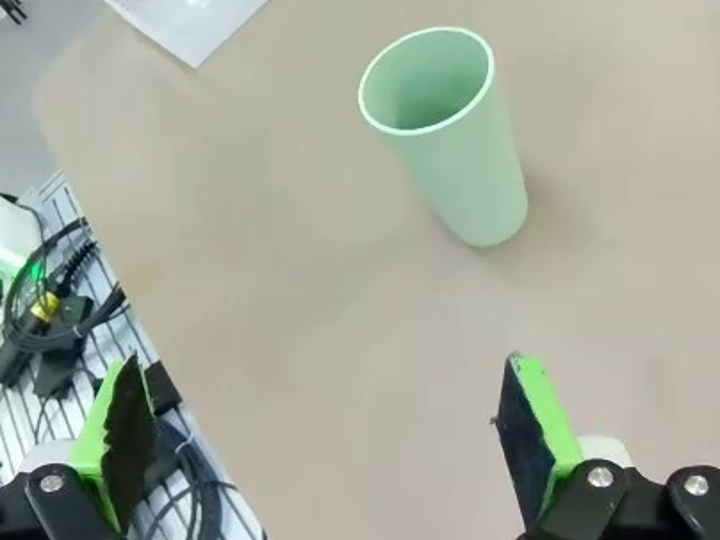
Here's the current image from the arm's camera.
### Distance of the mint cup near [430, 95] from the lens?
Estimated at 44.3 centimetres.

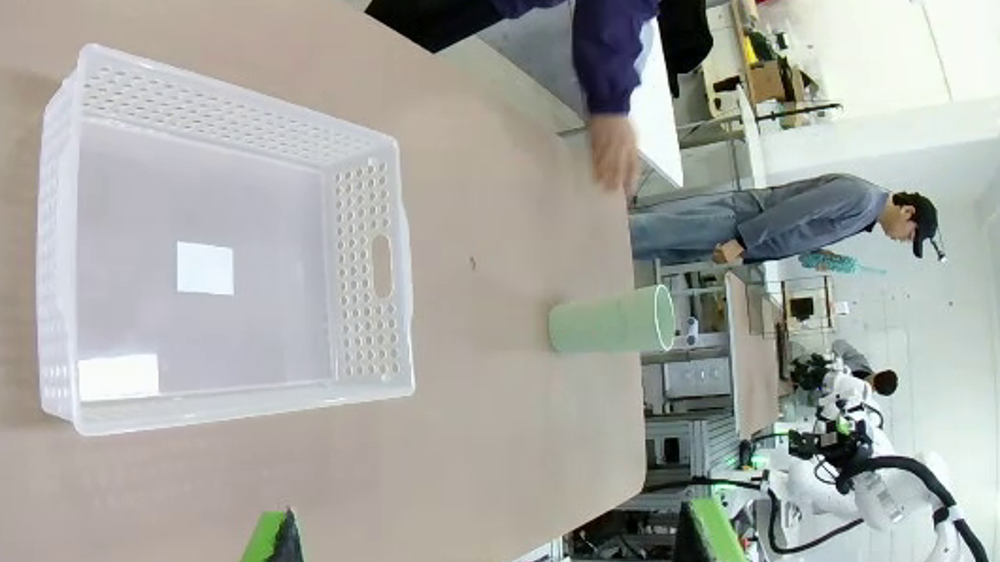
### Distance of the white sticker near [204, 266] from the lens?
Estimated at 46.4 centimetres.

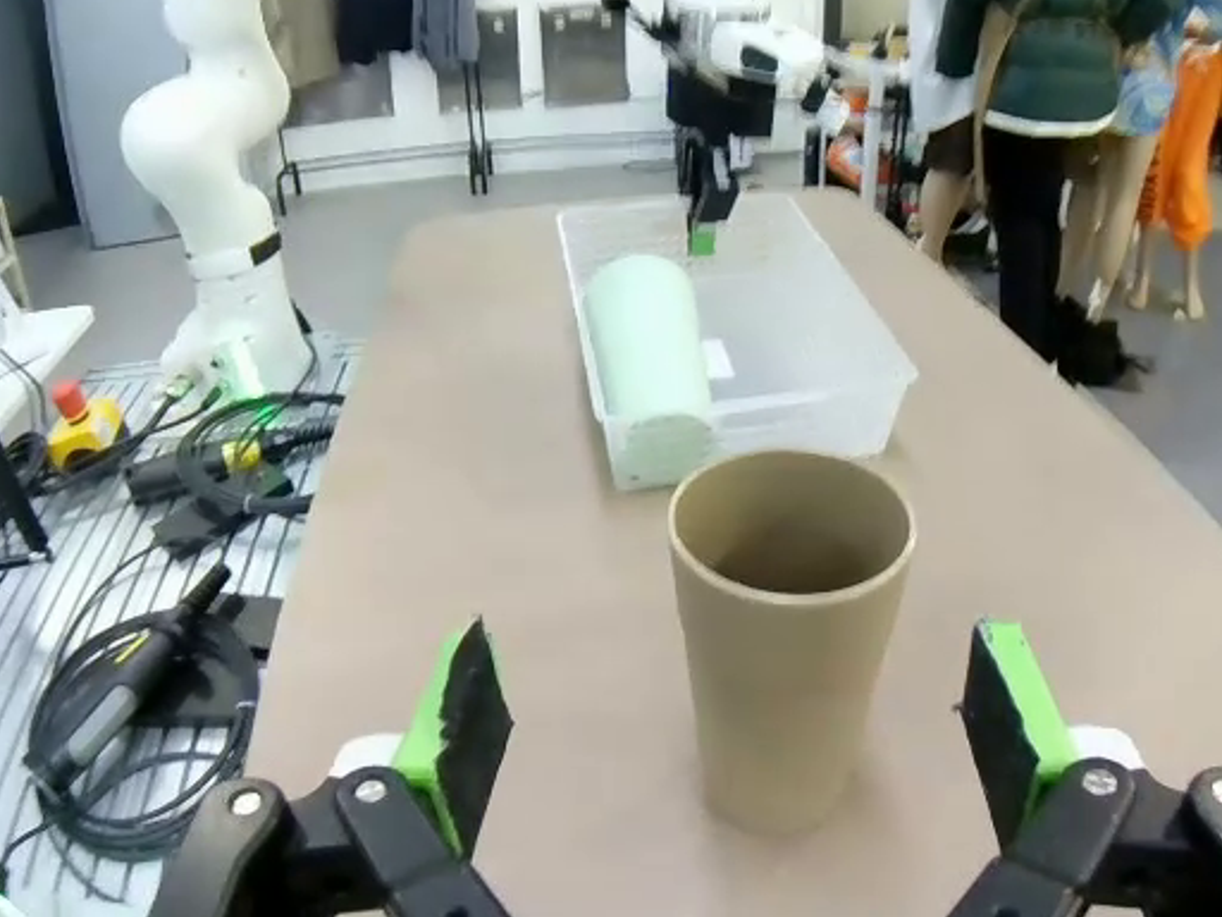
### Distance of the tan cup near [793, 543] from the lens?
Estimated at 34.3 centimetres.

